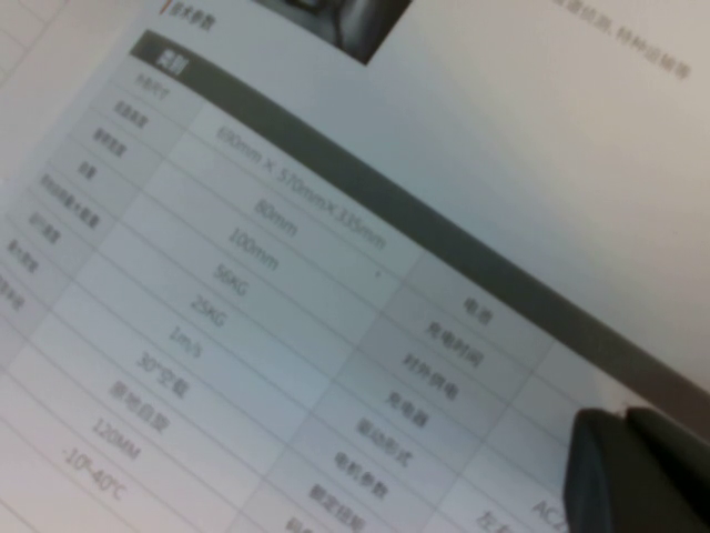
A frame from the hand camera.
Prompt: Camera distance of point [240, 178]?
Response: 0.144 meters

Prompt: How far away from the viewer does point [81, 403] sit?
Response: 0.141 meters

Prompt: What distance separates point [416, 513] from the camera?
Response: 0.128 meters

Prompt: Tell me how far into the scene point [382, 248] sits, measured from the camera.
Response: 0.137 meters

